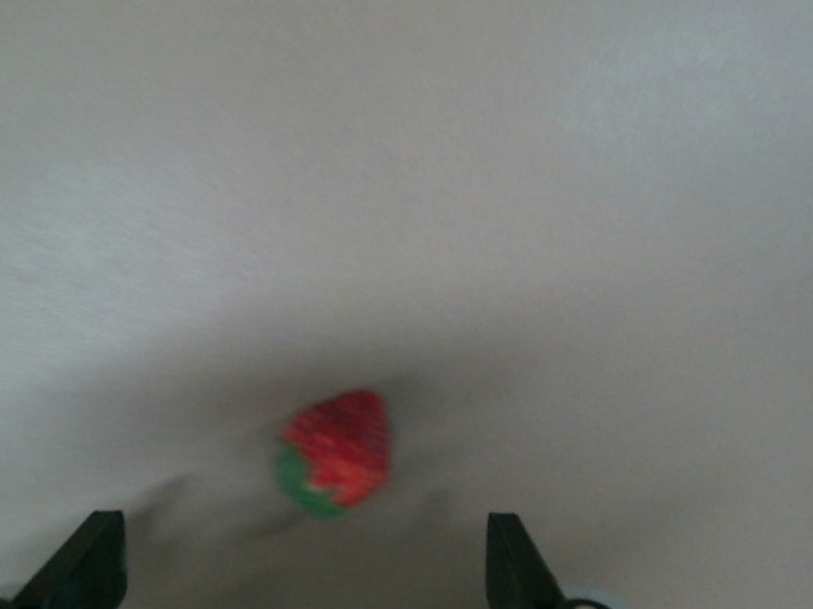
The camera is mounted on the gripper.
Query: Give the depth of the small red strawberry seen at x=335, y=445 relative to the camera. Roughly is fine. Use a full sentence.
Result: Relative to the camera, the small red strawberry seen at x=335, y=445 sits at a depth of 17 centimeters.
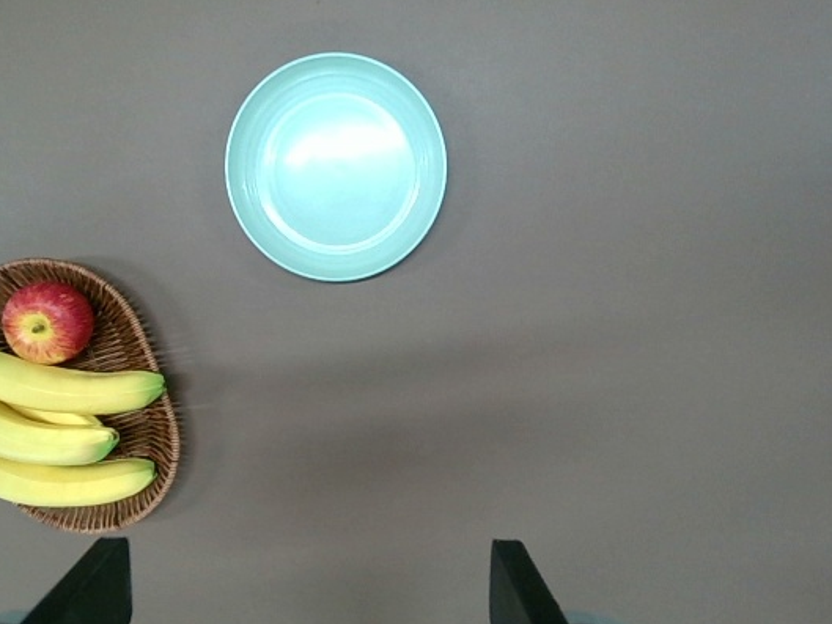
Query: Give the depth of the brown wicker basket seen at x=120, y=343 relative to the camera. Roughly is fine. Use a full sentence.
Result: Relative to the camera, the brown wicker basket seen at x=120, y=343 sits at a depth of 58 centimeters.
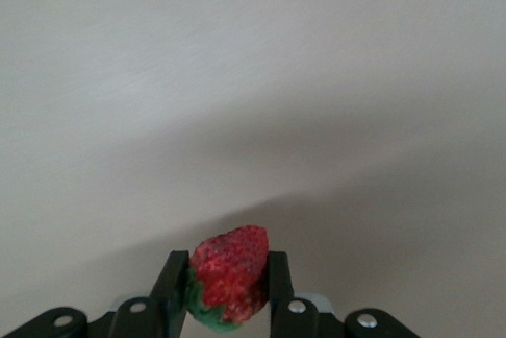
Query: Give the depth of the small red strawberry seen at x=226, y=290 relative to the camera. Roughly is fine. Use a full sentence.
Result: Relative to the camera, the small red strawberry seen at x=226, y=290 sits at a depth of 14 centimeters.
